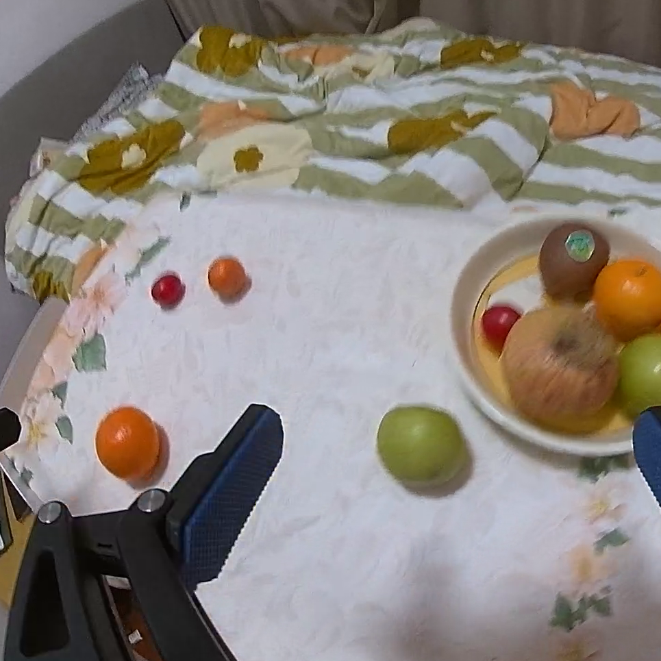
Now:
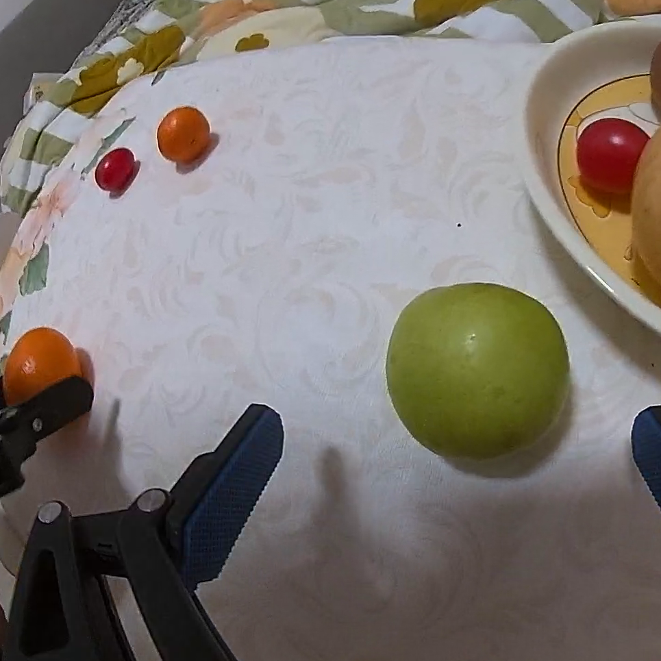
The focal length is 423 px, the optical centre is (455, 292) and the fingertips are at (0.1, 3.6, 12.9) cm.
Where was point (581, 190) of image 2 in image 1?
[485, 343]
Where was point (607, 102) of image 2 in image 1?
[511, 277]
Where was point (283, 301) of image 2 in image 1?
[312, 405]
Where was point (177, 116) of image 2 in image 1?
[224, 265]
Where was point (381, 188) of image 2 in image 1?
[368, 337]
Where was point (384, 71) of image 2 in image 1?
[367, 243]
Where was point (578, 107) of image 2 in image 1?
[490, 283]
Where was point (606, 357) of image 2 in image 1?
[492, 438]
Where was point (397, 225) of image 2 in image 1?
[378, 361]
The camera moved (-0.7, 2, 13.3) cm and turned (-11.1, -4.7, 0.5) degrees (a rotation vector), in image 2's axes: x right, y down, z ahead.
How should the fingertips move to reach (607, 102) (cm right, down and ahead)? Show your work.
Same point in image 1: (511, 277)
Lens distortion: too large to triangulate
Estimated depth ~ 18.7 cm
Right of the camera ~ 7.6 cm
Down from the camera ~ -9.6 cm
Offset = (right, down, depth) - fingertips = (7.6, -9.6, 18.7) - (0.1, 3.6, 12.9) = (7.5, -13.2, 5.8) cm
Would the fingertips close on that exact spot? no
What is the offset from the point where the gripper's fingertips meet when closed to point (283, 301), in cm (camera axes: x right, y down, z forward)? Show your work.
Same point in image 1: (312, 405)
Lens distortion: too large to triangulate
Estimated depth ~ 16.6 cm
Right of the camera ~ -7.1 cm
Down from the camera ~ 0.4 cm
Offset = (right, down, depth) - fingertips = (-7.1, 0.4, 16.6) - (0.1, 3.6, 12.9) = (-7.2, -3.2, 3.7) cm
Would the fingertips close on that exact spot? no
